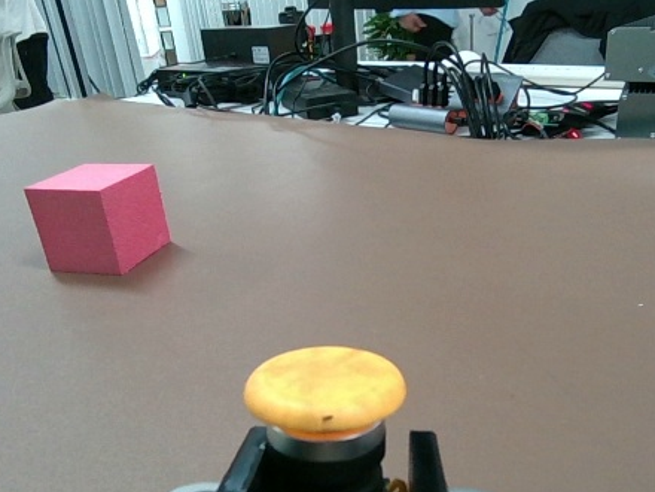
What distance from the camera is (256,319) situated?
0.321m

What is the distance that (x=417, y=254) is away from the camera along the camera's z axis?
37.9cm

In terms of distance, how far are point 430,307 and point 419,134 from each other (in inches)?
16.45

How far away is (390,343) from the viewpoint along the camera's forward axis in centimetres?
28.6

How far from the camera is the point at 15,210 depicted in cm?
55.2

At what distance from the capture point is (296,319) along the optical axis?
316 mm

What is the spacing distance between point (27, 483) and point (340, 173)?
1.308ft

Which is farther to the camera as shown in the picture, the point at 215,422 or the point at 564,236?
the point at 564,236

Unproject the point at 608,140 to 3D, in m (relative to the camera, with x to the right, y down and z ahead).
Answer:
(0.296, -0.111, 0.587)

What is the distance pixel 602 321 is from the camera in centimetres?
28.2

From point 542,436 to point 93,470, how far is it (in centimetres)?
17.4

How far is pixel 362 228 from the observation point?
43.1 centimetres

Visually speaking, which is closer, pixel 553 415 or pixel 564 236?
pixel 553 415

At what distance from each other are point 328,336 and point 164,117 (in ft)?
2.477

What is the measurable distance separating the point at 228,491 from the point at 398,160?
0.496 m

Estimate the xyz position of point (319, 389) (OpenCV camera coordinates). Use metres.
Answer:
(-0.002, 0.031, 0.125)

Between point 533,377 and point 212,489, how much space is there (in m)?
0.167

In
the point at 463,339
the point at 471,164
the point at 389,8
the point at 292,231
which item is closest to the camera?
the point at 463,339

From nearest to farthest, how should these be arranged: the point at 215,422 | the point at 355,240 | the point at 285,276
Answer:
the point at 215,422 < the point at 285,276 < the point at 355,240

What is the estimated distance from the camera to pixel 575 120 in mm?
674

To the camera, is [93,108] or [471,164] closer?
[471,164]

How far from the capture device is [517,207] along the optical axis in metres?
0.439

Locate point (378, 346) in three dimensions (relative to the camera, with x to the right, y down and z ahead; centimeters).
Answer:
(2.6, 5.0, 28.4)
